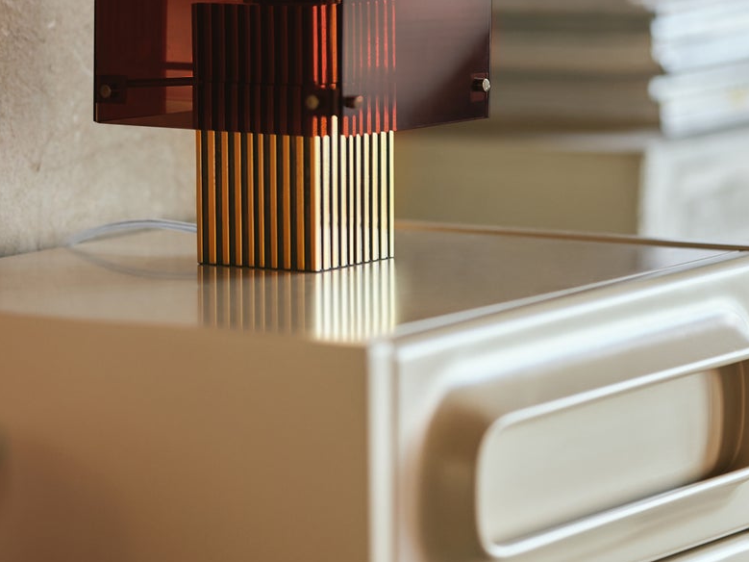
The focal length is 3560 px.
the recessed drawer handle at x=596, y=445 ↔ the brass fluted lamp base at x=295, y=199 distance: 26 cm.
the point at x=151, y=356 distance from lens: 215 cm.
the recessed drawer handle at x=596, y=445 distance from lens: 221 cm.
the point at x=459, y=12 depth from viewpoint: 235 cm.
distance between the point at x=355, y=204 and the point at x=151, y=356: 24 cm.
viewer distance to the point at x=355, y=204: 233 cm.
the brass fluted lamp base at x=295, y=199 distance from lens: 229 cm.
